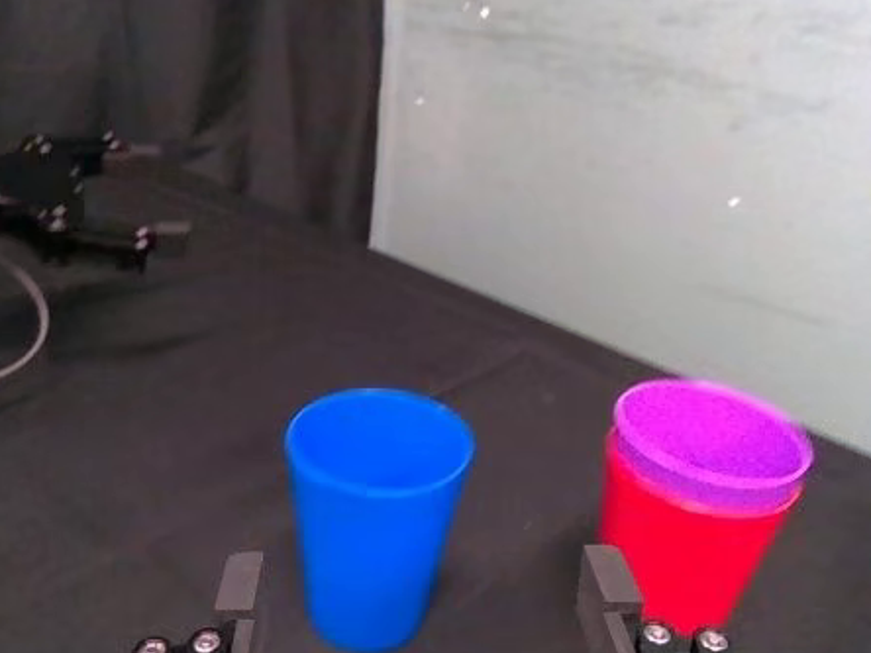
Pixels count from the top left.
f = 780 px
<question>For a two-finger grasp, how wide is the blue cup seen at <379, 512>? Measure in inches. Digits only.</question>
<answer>2.2</answer>
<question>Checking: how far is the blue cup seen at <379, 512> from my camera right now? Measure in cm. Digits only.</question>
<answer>24.4</answer>
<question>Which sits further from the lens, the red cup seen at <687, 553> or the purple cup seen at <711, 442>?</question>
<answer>purple cup</answer>
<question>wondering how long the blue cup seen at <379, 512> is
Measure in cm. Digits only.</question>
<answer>9.7</answer>
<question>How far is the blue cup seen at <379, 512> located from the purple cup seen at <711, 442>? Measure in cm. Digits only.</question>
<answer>14.0</answer>
